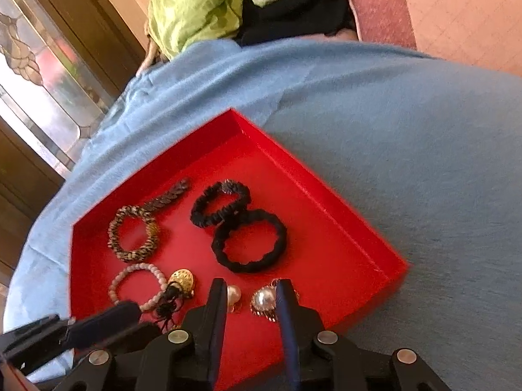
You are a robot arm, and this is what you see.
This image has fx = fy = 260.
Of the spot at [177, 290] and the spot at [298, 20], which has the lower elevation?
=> spot at [177, 290]
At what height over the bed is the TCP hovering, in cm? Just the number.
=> 5
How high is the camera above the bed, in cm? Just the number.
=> 16
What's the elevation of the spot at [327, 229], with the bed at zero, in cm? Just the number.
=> 0
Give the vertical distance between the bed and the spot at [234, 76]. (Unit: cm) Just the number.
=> 3
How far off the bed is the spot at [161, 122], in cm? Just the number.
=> 2
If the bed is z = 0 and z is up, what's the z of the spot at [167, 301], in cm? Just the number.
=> 2
